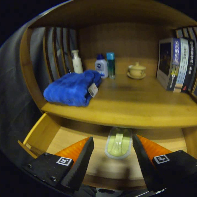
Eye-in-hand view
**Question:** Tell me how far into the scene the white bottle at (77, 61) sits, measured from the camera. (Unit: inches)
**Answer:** The white bottle at (77, 61) sits about 16.1 inches away.

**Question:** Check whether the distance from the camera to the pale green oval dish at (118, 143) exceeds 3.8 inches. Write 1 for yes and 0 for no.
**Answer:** 1

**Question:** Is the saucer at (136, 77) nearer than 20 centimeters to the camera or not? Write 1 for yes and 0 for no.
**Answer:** 0

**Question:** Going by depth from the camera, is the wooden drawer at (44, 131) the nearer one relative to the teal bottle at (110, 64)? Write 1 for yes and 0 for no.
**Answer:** 1

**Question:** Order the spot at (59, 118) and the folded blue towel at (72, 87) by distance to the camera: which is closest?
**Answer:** The folded blue towel at (72, 87) is nearer.

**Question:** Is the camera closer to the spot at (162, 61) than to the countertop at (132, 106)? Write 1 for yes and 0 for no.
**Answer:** 0

